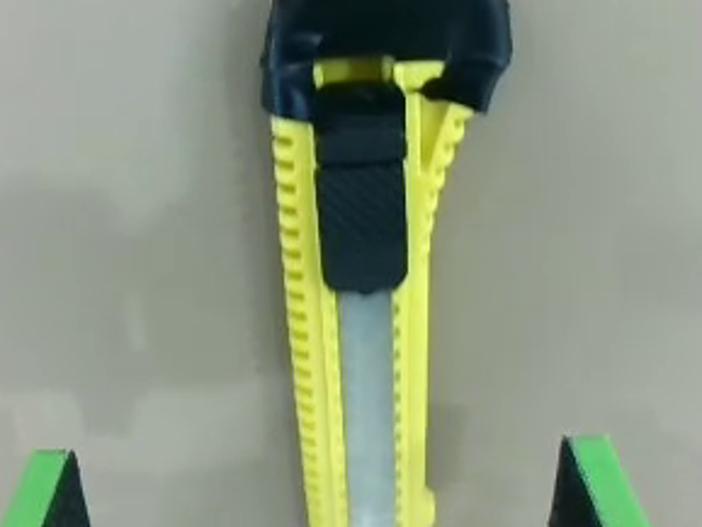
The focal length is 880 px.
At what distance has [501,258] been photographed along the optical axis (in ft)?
0.510

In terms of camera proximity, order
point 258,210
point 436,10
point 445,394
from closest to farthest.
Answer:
point 436,10 → point 258,210 → point 445,394

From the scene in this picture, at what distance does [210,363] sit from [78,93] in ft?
0.184

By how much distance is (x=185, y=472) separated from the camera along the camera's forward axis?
6.90 inches

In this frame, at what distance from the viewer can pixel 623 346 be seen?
0.166 meters

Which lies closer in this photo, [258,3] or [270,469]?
[258,3]

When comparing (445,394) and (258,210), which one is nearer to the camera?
(258,210)

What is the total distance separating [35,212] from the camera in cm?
14.7

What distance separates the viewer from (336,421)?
0.159 m

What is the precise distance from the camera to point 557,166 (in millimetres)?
148

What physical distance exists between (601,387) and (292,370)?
0.201 ft

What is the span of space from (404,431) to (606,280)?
0.152 ft

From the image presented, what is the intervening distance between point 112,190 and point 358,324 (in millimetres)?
48

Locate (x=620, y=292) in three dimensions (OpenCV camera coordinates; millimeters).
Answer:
(51, 6, 160)

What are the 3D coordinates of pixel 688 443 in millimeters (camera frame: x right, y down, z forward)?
(73, 40, 179)

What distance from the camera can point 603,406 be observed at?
0.172 m

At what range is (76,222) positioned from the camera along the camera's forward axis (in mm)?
148
